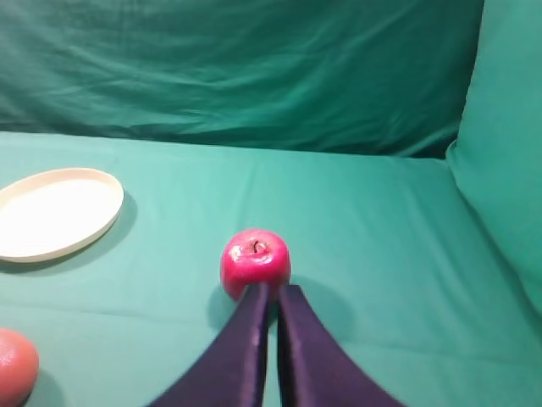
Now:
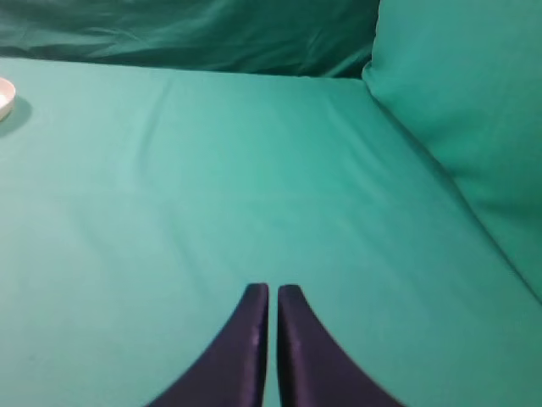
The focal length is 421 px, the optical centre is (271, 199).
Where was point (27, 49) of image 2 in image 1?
[128, 127]
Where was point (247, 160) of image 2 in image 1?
[329, 281]
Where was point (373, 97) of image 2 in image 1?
[458, 191]
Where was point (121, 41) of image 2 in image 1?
[210, 121]
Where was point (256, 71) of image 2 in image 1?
[335, 146]
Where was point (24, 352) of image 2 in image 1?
out of view
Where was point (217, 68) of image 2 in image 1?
[297, 143]
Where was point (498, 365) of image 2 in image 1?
out of view
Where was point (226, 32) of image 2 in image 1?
[308, 113]
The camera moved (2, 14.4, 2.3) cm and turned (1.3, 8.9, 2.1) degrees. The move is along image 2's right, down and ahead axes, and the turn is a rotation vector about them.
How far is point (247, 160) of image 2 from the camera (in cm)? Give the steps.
In image 1: (329, 281)
Lens distortion: small
With the camera's turn undone = (329, 281) rotated by (-1.3, -8.9, -2.1) degrees = (266, 289)
Disparity in y = 289 − 160 = 129 px
Pixels from centre = 289 − 199 = 90 px
Depth = (focal length × move down − pixels from centre × move ahead) ÷ disparity = (421 × 14.4 − 90 × 2.3) ÷ 129 = (6062.4 − 207) ÷ 129 = 5855.4 ÷ 129 = 45.4 cm
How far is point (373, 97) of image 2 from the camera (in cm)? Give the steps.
In image 1: (458, 191)
Lens distortion: small
With the camera's turn undone = (458, 191) rotated by (-1.3, -8.9, -2.1) degrees = (384, 195)
Disparity in y = 195 − 97 = 98 px
Pixels from centre = 195 − 199 = -4 px
Depth = (focal length × move down − pixels from centre × move ahead) ÷ disparity = (421 × 14.4 − (-4) × 2.3) ÷ 98 = (6062.4 − (-9.2)) ÷ 98 = 6071.6 ÷ 98 = 62.0 cm
